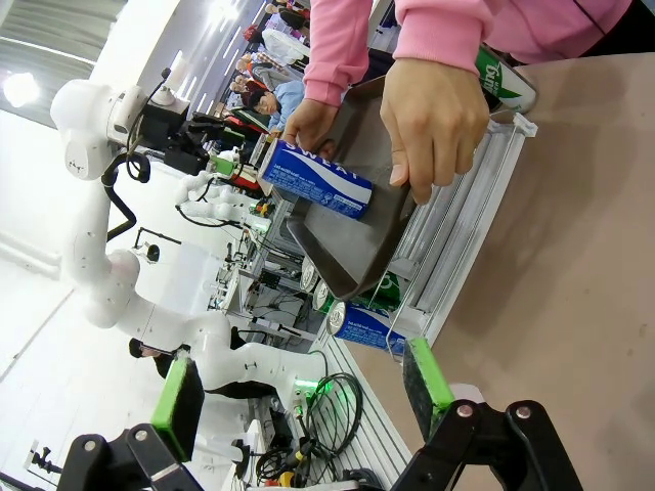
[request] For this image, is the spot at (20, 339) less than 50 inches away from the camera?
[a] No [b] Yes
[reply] a
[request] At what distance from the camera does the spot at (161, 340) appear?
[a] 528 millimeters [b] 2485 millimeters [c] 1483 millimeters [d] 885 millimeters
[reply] d
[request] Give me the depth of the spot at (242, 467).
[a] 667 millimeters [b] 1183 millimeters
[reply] b
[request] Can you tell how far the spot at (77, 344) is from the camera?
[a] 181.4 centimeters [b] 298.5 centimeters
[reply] b
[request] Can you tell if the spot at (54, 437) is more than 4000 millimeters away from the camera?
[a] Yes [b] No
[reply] b
